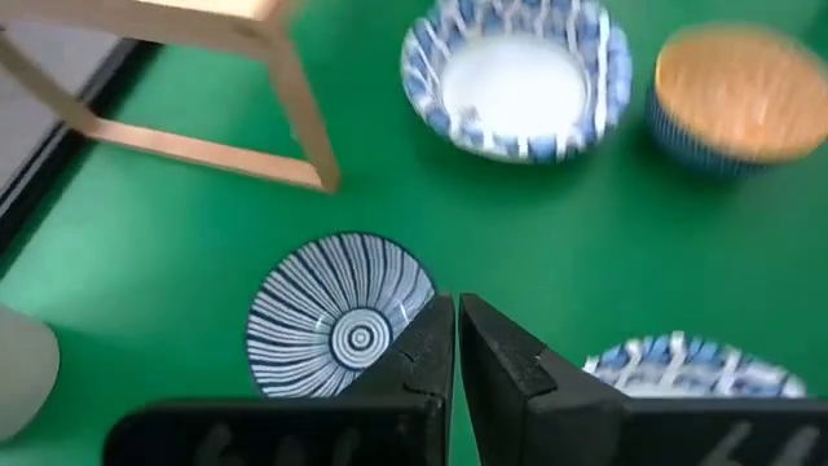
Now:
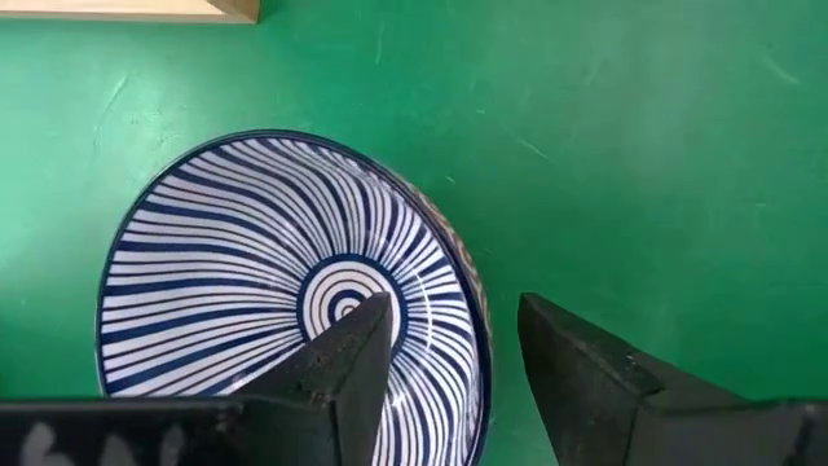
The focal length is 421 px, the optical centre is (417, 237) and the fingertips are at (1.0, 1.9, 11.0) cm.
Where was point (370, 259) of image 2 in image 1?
[377, 309]
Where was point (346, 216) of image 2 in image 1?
[370, 278]
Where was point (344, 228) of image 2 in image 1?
[367, 286]
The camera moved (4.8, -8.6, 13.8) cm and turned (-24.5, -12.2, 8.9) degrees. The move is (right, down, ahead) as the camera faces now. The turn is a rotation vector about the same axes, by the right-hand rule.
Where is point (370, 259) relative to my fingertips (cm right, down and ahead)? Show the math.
Match in image 1: (377, 309)
Lens distortion: small
Without the rotation = (377, 309) rotated by (24.5, 12.2, -8.9) degrees = (466, 124)
Parallax in y = 124 − 259 = -135 px
Pixels from centre = 124 − 237 = -113 px
Depth = (focal length × move down − pixels from centre × move ahead) ÷ parallax = (421 × (-8.6) − (-113) × 13.8) ÷ (-135) = (-3620.6 − (-1559.4)) ÷ (-135) = -2061.2 ÷ (-135) = 15.3 cm
Right of the camera = (x − centre x) × depth ÷ focal length = (370 − 417) × 15.3 ÷ 421 = -1.7 cm
Down from the camera = (y − centre y) × depth ÷ focal length = (259 − 237) × 15.3 ÷ 421 = 0.8 cm
From the fingertips = (right, down, depth) − fingertips = (-1.7, 0.8, 15.3) − (1.0, 1.9, 11.0) = (-2.7, -1.1, 4.3) cm
Would closing now pinch that exact spot? no
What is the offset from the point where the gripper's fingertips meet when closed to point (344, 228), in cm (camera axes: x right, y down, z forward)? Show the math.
Match in image 1: (367, 286)
Lens distortion: small
Without the rotation = (367, 286) rotated by (24.5, 12.2, -8.9) degrees = (452, 102)
Parallax in y = 102 − 228 = -126 px
Pixels from centre = 102 − 237 = -135 px
Depth = (focal length × move down − pixels from centre × move ahead) ÷ parallax = (421 × (-8.6) − (-135) × 13.8) ÷ (-126) = (-3620.6 − (-1863)) ÷ (-126) = -1757.6 ÷ (-126) = 13.9 cm
Right of the camera = (x − centre x) × depth ÷ focal length = (344 − 417) × 13.9 ÷ 421 = -2.4 cm
Down from the camera = (y − centre y) × depth ÷ focal length = (228 − 237) × 13.9 ÷ 421 = -0.3 cm
From the fingertips = (right, down, depth) − fingertips = (-2.4, -0.3, 13.9) − (1.0, 1.9, 11.0) = (-3.4, -2.2, 2.9) cm
Would closing now pinch that exact spot? no
